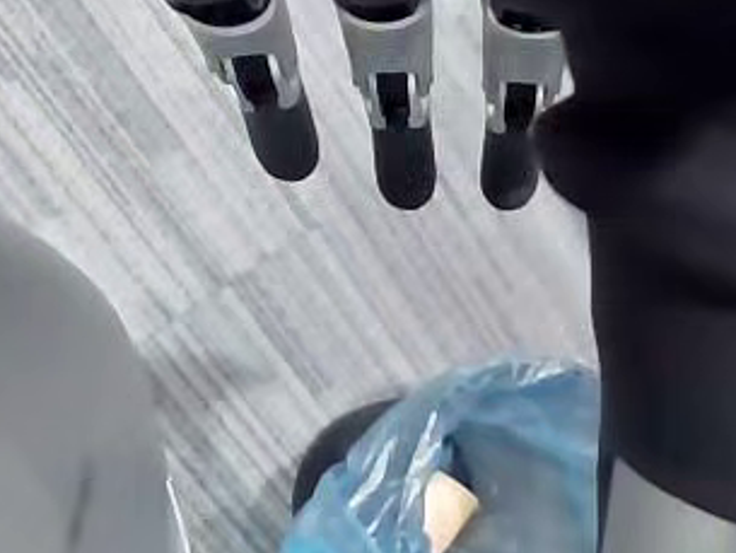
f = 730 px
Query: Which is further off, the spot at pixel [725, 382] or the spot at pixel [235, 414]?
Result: the spot at pixel [235, 414]
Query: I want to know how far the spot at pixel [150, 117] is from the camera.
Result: 61.0 cm
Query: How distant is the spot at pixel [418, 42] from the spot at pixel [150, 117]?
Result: 50.7 cm
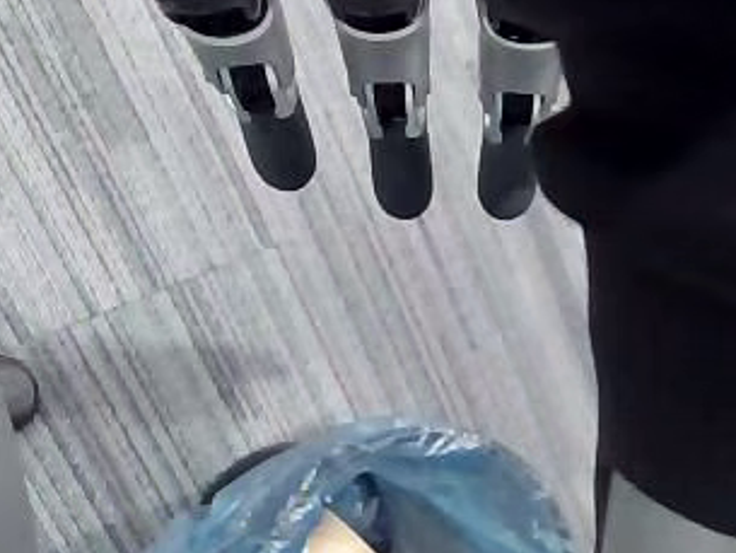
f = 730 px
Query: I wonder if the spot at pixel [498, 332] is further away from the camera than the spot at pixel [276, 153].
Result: yes
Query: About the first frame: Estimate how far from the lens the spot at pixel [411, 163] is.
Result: 17.7 cm
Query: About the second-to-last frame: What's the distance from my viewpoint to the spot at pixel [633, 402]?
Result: 6.7 cm
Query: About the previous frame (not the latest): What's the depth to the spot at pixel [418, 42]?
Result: 13.7 cm
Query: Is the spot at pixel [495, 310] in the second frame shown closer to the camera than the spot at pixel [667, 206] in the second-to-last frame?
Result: no
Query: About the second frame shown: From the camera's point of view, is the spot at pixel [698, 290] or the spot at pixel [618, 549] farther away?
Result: the spot at pixel [618, 549]
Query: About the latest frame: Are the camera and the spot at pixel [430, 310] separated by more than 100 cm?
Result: no
